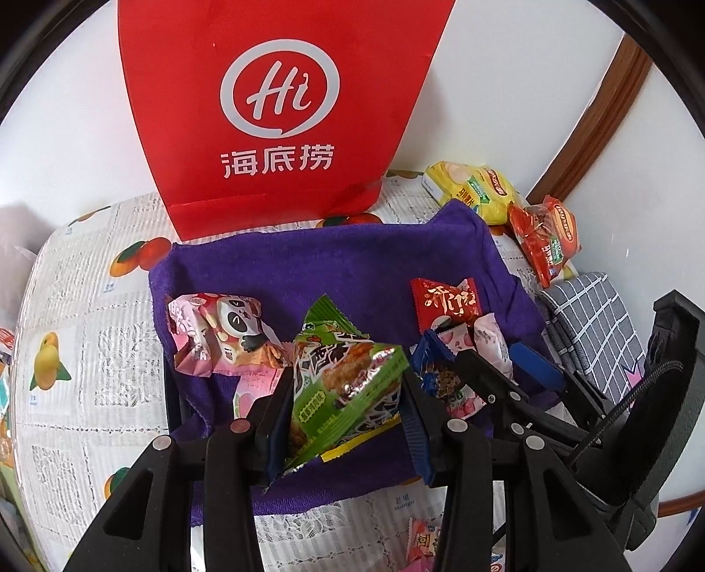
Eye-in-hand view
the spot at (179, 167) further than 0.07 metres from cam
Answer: Yep.
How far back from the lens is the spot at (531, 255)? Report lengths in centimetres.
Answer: 30.9
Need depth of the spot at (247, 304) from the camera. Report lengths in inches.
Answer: 7.4
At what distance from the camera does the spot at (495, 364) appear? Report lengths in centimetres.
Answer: 20.8
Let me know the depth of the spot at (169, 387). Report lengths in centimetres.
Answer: 14.9
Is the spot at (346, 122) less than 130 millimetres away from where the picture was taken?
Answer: Nope.
